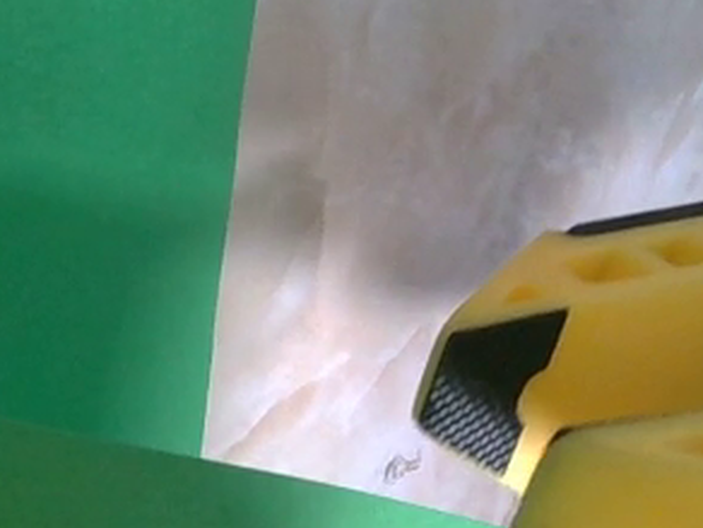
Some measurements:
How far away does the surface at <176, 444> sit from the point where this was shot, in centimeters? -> 12.8 cm
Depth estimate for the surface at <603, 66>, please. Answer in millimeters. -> 214 mm
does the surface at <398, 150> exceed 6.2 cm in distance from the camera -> Yes
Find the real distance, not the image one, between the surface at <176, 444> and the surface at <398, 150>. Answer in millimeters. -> 59 mm
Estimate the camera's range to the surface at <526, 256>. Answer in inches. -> 5.4 in
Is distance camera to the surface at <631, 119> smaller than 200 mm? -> No
